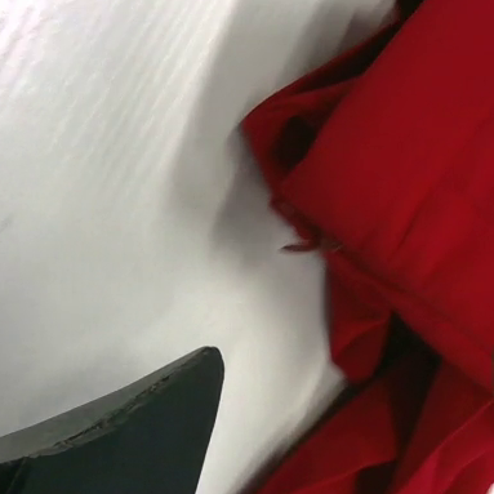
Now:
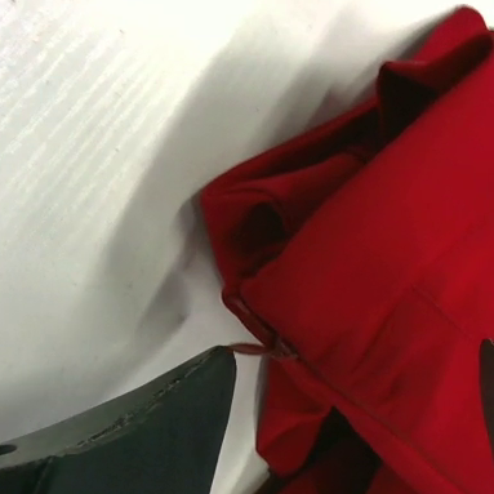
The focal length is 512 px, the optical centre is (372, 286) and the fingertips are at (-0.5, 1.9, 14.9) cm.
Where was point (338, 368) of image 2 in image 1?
[378, 254]
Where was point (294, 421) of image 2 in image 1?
[360, 329]
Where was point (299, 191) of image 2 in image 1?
[327, 103]
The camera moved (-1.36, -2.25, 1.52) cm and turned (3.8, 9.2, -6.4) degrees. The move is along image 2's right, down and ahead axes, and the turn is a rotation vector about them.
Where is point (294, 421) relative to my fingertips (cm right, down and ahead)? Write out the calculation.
Match in image 1: (360, 329)
Lens distortion: small
Corrected for the turn = (360, 329) rotated by (-3.8, -9.2, 6.4) degrees = (270, 358)
Disparity in y = 358 - 421 = -63 px
Pixels from centre = 358 - 286 = 72 px
Depth = (focal length * move down - pixels from centre * move ahead) / disparity = (512 * (-2.25) - 72 * 1.52) / (-63) = (-1152 - 109.44) / (-63) = -1261.44 / (-63) = 20.0 cm
Right of the camera = (x - centre x) * depth / focal length = (294 - 372) * 20.0 / 512 = -3.0 cm
Down from the camera = (y - centre y) * depth / focal length = (421 - 286) * 20.0 / 512 = 5.3 cm
From the fingertips = (right, down, depth) - fingertips = (-3.0, 5.3, 20.0) - (-0.5, 1.9, 14.9) = (-2.5, 3.4, 5.1) cm
Would closing now pinch that exact spot? no
